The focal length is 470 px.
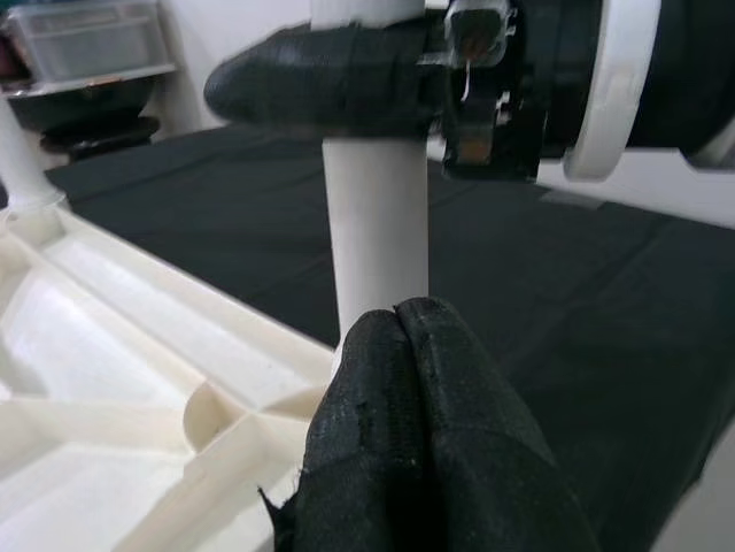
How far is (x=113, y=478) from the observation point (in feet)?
0.75

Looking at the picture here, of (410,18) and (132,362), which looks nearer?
(410,18)

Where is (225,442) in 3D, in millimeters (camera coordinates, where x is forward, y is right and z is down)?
(203, -63, 74)

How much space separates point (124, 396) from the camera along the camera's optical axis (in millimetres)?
268

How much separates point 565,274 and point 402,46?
312 mm

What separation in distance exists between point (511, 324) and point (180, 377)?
220 mm

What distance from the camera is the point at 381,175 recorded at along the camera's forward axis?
0.514 feet

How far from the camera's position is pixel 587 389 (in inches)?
10.73

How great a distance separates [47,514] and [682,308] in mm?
407

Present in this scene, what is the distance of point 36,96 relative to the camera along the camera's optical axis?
0.94 metres

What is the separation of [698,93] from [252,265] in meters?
0.36

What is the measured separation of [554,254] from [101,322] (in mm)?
371

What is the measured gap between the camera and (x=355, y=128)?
137mm

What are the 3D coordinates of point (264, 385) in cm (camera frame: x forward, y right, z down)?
(25.0, -5.6, 6.0)

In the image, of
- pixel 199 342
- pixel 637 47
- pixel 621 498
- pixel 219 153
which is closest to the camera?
pixel 637 47

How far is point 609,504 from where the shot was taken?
21.1 centimetres

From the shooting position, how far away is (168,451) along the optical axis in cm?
23.5

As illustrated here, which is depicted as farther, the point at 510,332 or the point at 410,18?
the point at 510,332

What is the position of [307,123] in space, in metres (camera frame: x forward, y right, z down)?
(0.139, -0.019, -0.045)

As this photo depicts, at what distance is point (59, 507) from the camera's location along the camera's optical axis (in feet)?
0.72

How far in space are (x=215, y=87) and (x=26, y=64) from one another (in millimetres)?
1180

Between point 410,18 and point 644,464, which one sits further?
point 644,464

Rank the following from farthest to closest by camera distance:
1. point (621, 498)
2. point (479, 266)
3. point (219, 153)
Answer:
point (219, 153), point (479, 266), point (621, 498)
